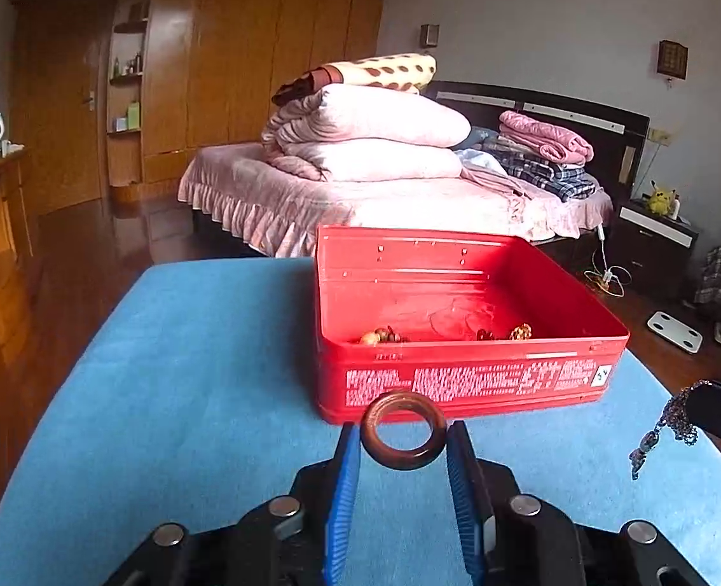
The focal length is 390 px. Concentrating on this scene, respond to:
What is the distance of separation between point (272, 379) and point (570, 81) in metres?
2.87

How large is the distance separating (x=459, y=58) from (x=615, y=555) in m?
3.56

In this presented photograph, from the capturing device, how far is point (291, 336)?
0.35m

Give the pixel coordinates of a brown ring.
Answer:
(404,430)

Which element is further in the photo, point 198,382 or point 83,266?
point 83,266

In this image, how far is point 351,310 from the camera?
40.3cm

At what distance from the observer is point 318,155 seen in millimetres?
1189

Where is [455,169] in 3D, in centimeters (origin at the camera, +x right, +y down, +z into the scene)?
(36.6, -49.6, 147.0)

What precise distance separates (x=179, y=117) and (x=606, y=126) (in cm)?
322.9

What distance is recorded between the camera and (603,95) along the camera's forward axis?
2004 mm

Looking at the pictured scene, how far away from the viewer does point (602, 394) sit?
29.5 cm

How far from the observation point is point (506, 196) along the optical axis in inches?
55.27

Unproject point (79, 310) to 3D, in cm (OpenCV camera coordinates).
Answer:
(-122.5, 3.7, 137.1)

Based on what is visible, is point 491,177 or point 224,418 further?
point 491,177

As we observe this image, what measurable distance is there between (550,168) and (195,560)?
1.93 meters

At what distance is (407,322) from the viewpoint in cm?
38.6

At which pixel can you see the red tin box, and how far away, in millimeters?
(467, 389), 257 millimeters

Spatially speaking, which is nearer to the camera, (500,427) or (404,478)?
(404,478)

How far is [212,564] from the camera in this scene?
0.06 metres
